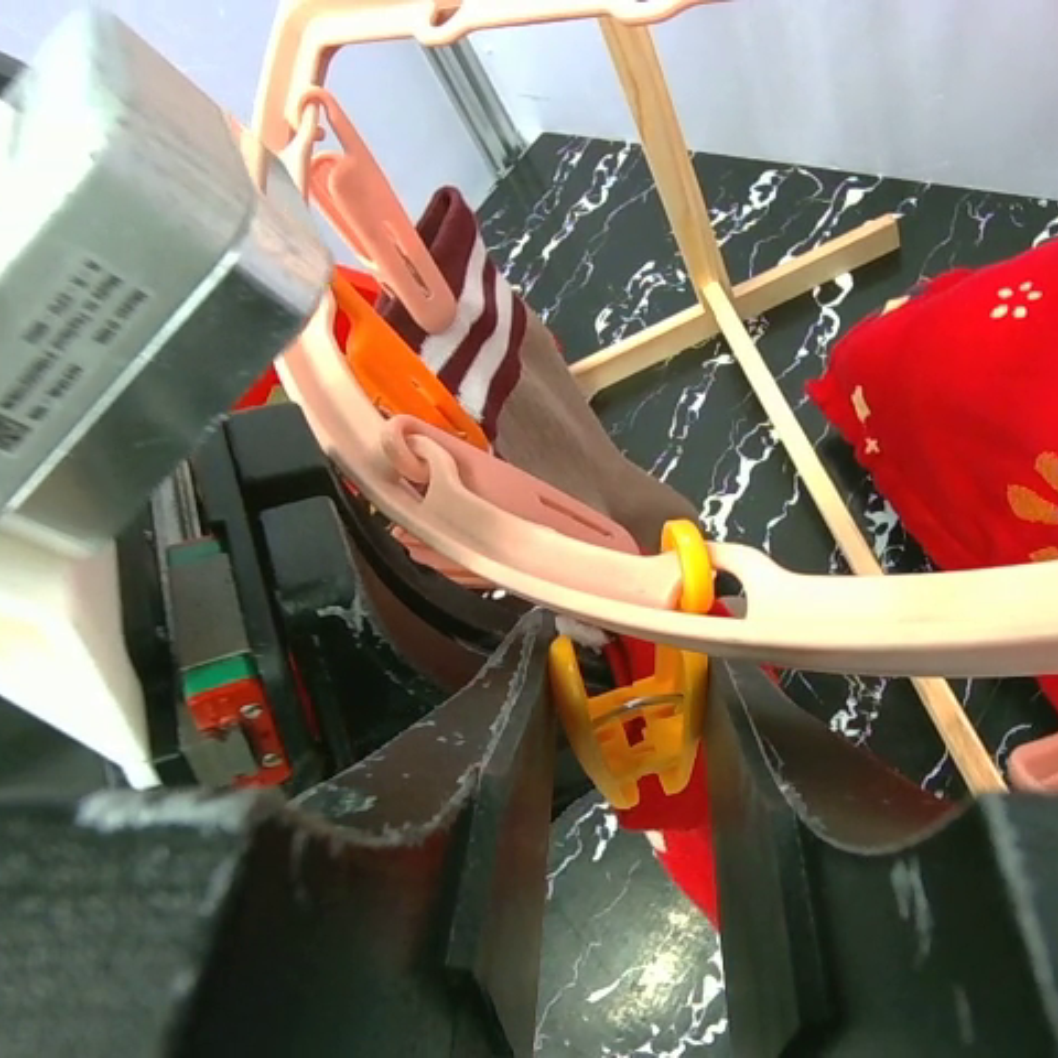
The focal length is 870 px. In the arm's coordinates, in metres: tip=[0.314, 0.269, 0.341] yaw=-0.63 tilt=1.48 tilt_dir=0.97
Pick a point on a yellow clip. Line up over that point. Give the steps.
Yellow clip: pixel (629, 732)
Going straight down, the gripper lands at: (635, 650)
Error right in the picture ~ 0.000 m
Error up in the picture ~ -0.015 m
Picture right, in the arm's axes = (cos(yaw), sin(yaw)) = (cos(-0.63), sin(-0.63)) = (0.808, -0.589)
Picture up, in the arm's axes = (-sin(yaw), cos(yaw)) = (0.589, 0.808)
Move = error right * picture right + error up * picture up = 0.000 * (0.808, -0.589) + (-0.015) * (0.589, 0.808) = (-0.009, -0.012) m
Target = tip + move = (0.314, 0.269) + (-0.009, -0.012) = (0.305, 0.257) m
Distance to move = sqrt((-0.009)**2 + (-0.012)**2) = 0.015 m
Lined up before moving (within 0.02 m)? 0.015 < 0.02, so yes
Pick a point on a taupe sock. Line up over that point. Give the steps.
Taupe sock: pixel (497, 358)
Going straight down, the gripper lands at: (635, 650)
Error right in the picture ~ -0.060 m
Error up in the picture ~ 0.132 m
Picture right, in the arm's axes = (cos(yaw), sin(yaw)) = (cos(-0.63), sin(-0.63)) = (0.808, -0.589)
Picture up, in the arm's axes = (-sin(yaw), cos(yaw)) = (0.589, 0.808)
Move = error right * picture right + error up * picture up = -0.060 * (0.808, -0.589) + 0.132 * (0.589, 0.808) = (0.029, 0.142) m
Target = tip + move = (0.314, 0.269) + (0.029, 0.142) = (0.343, 0.411) m
Distance to move = sqrt(0.029**2 + 0.142**2) = 0.145 m
Lined up before moving (within 0.02 m)? 0.145 >= 0.02, so no
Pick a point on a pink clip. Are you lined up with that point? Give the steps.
Pink clip: pixel (351, 188)
Going straight down, the gripper lands at: (635, 650)
Error right in the picture ~ -0.073 m
Error up in the picture ~ 0.140 m
Picture right, in the arm's axes = (cos(yaw), sin(yaw)) = (cos(-0.63), sin(-0.63)) = (0.808, -0.589)
Picture up, in the arm's axes = (-sin(yaw), cos(yaw)) = (0.589, 0.808)
Move = error right * picture right + error up * picture up = -0.073 * (0.808, -0.589) + 0.140 * (0.589, 0.808) = (0.023, 0.156) m
Target = tip + move = (0.314, 0.269) + (0.023, 0.156) = (0.337, 0.425) m
Distance to move = sqrt(0.023**2 + 0.156**2) = 0.158 m
Lined up (within 0.02 m)? 0.158 >= 0.02, so no
